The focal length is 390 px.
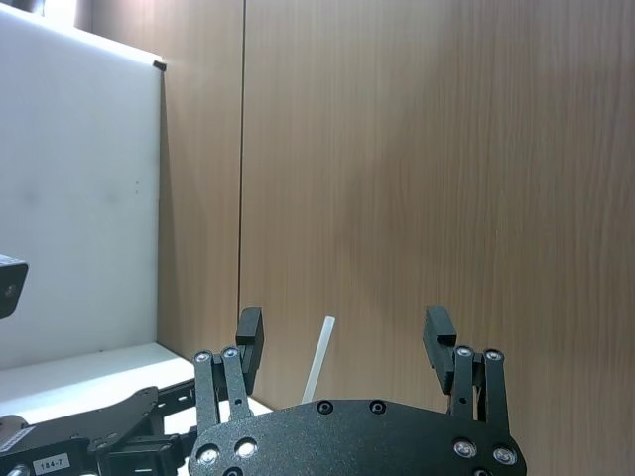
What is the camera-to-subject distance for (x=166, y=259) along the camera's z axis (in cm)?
95.5

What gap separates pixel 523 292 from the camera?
0.375 metres

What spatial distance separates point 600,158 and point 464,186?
12.2 centimetres

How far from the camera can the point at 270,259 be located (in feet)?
2.172

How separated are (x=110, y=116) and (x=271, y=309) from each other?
614 mm

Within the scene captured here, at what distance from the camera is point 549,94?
0.363m

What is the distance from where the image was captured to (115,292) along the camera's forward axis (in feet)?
3.077

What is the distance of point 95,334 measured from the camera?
35.92 inches

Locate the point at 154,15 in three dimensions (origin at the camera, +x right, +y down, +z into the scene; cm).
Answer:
(-42.4, -57.6, 100.5)

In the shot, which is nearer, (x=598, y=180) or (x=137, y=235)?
(x=598, y=180)

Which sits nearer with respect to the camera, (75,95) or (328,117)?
(328,117)

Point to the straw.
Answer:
(320,357)

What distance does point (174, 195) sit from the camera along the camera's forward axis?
3.023 feet

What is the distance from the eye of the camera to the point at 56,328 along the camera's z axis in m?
0.851

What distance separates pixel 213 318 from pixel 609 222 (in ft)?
2.226

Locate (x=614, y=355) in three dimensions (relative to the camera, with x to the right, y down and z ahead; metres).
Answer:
(0.244, 0.097, 0.318)

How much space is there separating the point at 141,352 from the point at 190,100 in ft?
1.983

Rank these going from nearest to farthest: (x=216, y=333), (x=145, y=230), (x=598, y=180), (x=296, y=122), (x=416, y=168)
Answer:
1. (x=598, y=180)
2. (x=416, y=168)
3. (x=296, y=122)
4. (x=216, y=333)
5. (x=145, y=230)
